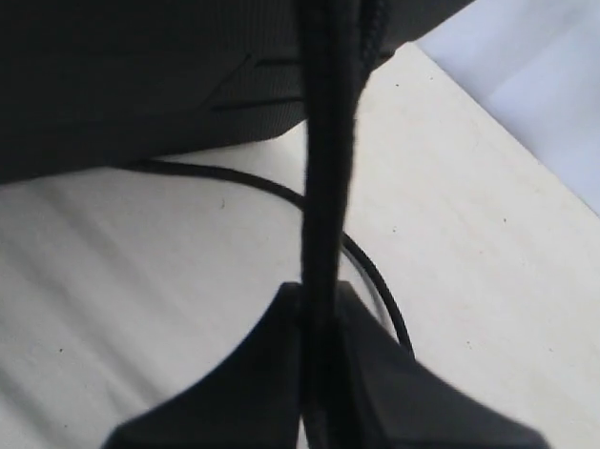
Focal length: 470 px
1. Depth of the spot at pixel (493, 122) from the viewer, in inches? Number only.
18.6
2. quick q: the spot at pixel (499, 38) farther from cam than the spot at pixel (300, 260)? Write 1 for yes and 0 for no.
1
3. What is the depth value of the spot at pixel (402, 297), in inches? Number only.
11.2
